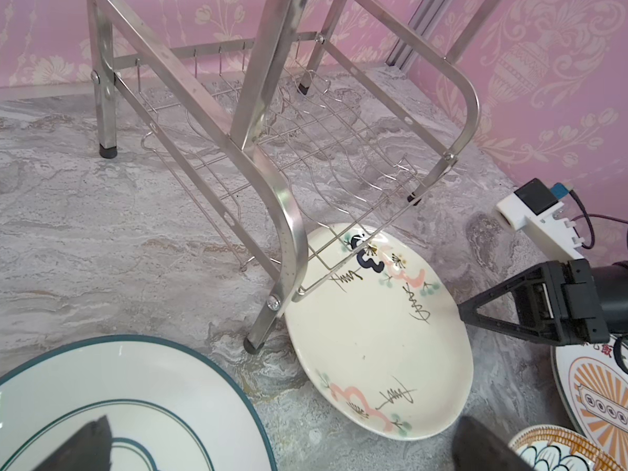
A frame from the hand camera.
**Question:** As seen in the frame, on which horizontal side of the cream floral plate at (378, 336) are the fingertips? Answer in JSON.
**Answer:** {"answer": "left"}

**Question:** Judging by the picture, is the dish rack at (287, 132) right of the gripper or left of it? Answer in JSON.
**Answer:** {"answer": "right"}

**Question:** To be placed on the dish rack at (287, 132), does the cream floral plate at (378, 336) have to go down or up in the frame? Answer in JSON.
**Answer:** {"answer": "up"}

